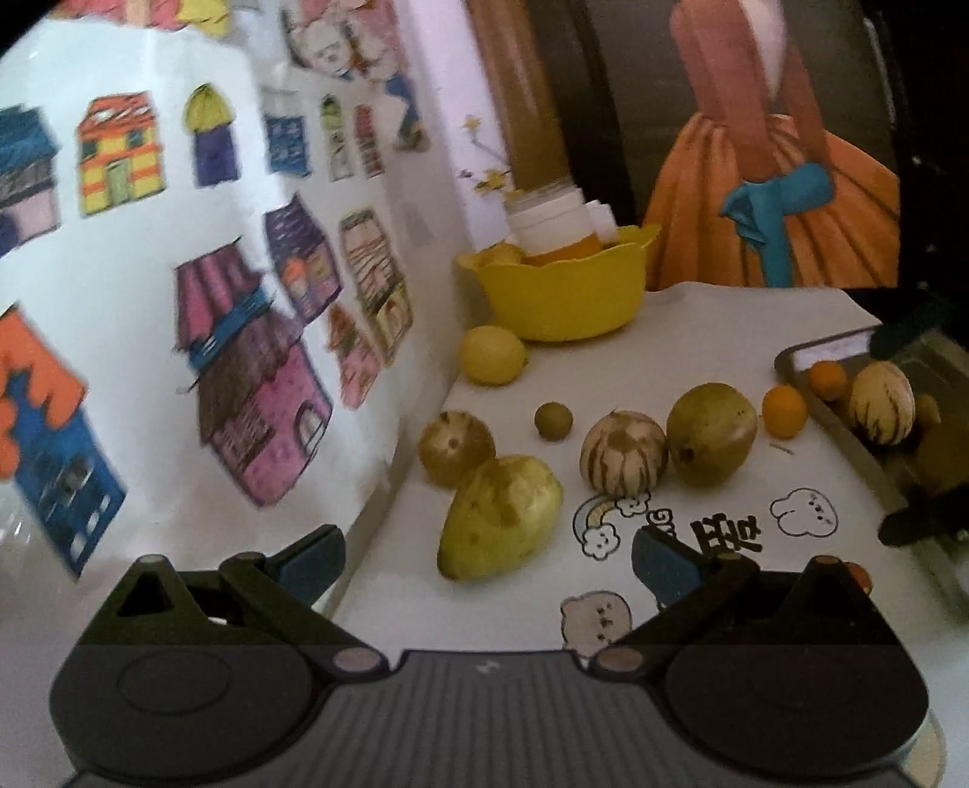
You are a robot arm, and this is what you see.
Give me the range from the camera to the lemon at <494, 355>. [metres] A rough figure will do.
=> 0.39 m
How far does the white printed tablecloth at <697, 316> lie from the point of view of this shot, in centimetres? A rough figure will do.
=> 46 cm
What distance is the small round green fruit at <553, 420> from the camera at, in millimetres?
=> 314 mm
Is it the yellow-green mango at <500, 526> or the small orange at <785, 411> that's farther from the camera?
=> the small orange
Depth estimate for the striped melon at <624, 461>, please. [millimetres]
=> 234 mm
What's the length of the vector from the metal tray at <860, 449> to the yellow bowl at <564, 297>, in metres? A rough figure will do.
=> 0.29 m
